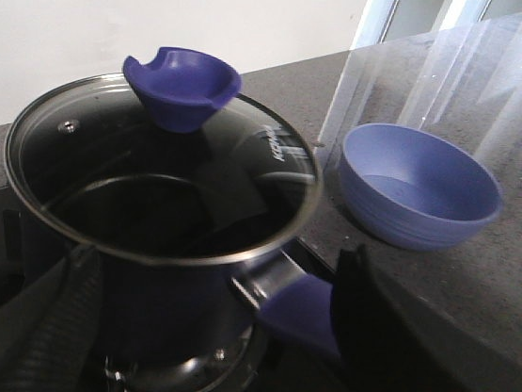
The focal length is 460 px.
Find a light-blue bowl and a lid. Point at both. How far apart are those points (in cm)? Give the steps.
Light-blue bowl: pixel (412, 187), depth ≈ 49.2 cm
Lid: pixel (69, 149), depth ≈ 26.2 cm
Offset in the image plane ≈ 29.0 cm
Depth offset = 49.2 - 26.2 = 23.0 cm
Straight-line distance = sqrt(offset in the image plane^2 + depth offset^2) = sqrt(29.0^2 + 23.0^2) = 37.0 cm
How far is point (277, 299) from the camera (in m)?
0.205
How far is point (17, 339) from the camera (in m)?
0.072
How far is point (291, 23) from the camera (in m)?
0.691
